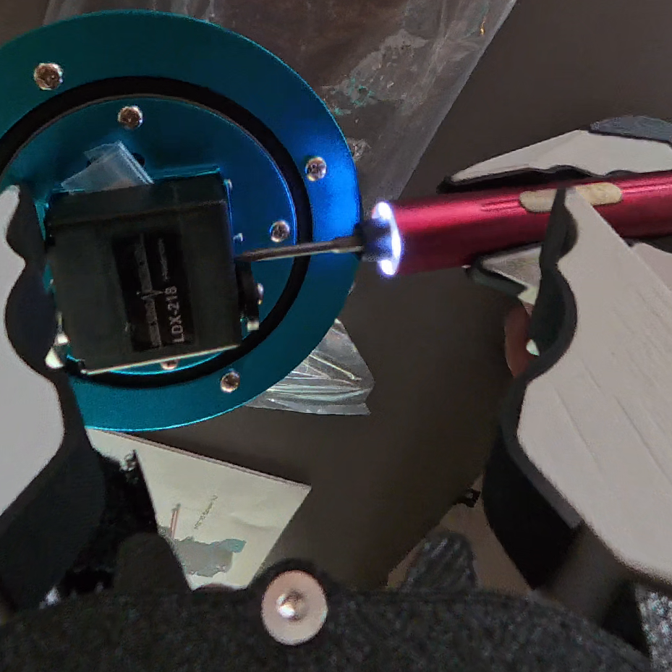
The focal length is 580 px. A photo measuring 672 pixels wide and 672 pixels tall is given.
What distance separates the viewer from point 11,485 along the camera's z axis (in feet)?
0.221

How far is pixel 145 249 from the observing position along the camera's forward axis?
0.129m

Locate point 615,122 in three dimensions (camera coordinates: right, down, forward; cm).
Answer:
(9.7, -7.7, 20.0)

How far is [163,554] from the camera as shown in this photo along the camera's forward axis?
2.48 inches

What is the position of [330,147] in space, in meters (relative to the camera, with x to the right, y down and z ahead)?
(-0.002, -0.052, 0.149)

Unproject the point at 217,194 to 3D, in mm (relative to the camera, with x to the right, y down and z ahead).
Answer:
(-28, -34, 129)

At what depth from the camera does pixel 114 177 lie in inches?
5.32

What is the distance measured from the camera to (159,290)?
0.438 feet

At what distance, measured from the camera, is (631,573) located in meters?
0.066

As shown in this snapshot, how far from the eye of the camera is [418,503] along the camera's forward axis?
355 millimetres

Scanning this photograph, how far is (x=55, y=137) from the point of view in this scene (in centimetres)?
13.1

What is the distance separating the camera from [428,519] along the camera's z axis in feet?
1.194
